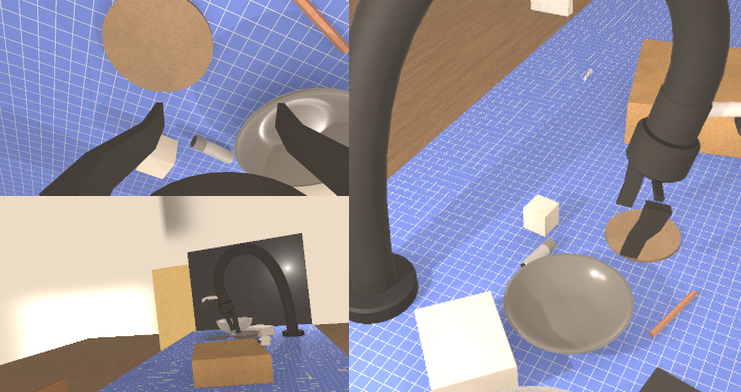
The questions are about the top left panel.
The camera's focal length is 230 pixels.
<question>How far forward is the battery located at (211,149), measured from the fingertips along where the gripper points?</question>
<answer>6.4 centimeters</answer>
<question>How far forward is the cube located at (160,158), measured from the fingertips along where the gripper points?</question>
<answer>4.5 centimeters</answer>
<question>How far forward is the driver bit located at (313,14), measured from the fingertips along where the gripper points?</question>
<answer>3.4 centimeters</answer>
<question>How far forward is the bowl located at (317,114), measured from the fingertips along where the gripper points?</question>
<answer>6.1 centimeters</answer>
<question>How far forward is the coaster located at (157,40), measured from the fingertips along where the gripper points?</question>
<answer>4.1 centimeters</answer>
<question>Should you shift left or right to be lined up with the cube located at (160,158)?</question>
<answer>left</answer>
